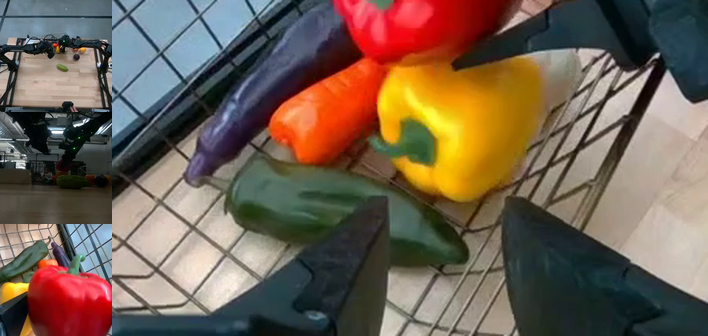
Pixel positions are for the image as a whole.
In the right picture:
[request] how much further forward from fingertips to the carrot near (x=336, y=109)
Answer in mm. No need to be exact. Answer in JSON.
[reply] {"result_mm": 166}
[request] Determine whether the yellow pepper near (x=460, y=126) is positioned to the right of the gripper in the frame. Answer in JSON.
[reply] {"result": true}
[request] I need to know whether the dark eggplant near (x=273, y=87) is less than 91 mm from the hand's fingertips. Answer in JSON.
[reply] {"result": false}
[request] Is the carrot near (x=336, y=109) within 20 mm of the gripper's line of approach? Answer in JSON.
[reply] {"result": false}
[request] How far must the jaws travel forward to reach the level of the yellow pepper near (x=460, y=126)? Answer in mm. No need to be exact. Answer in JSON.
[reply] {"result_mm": 124}
